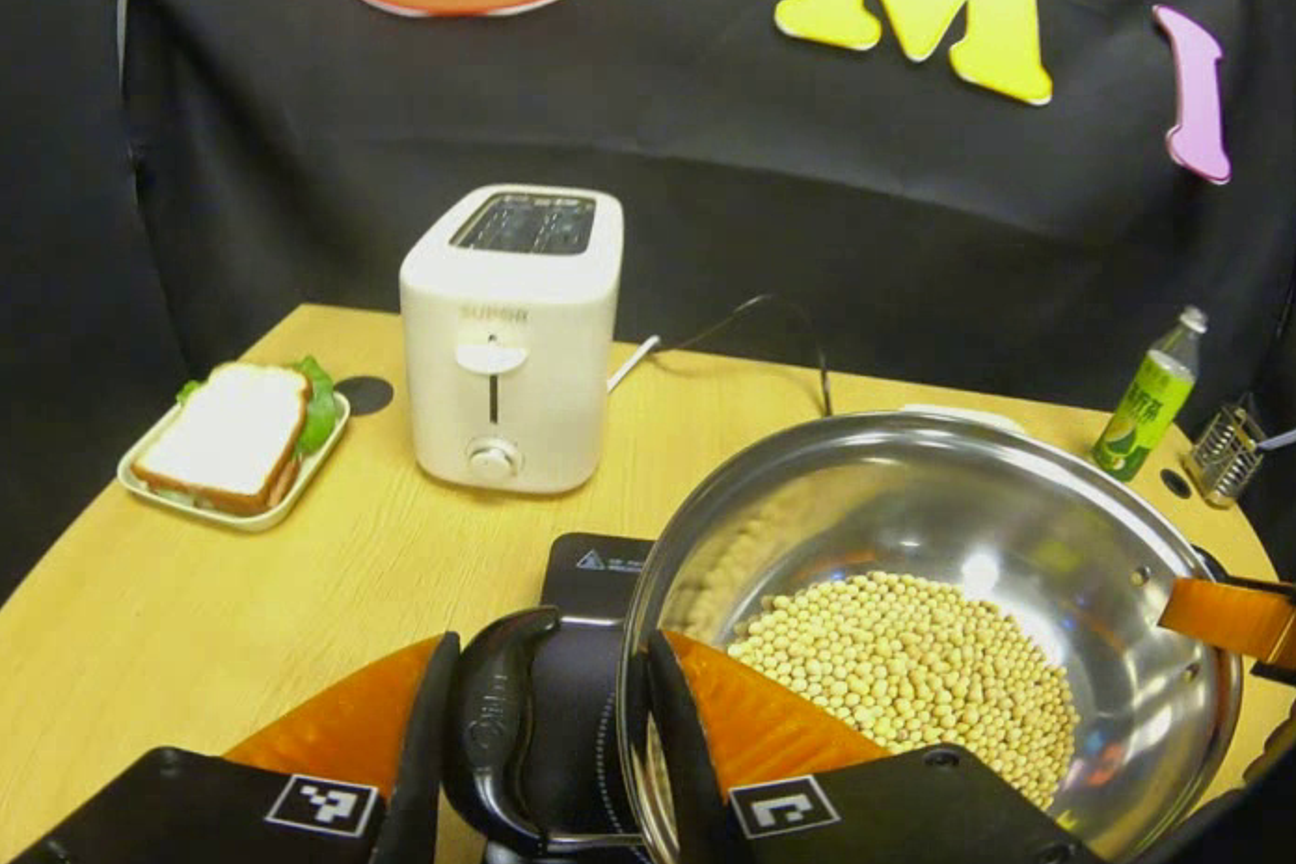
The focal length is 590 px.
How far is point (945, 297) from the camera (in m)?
0.564
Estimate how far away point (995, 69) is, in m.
0.432
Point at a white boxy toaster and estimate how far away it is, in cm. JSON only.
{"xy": [507, 278], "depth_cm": 28.8}
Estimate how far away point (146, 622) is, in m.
0.230
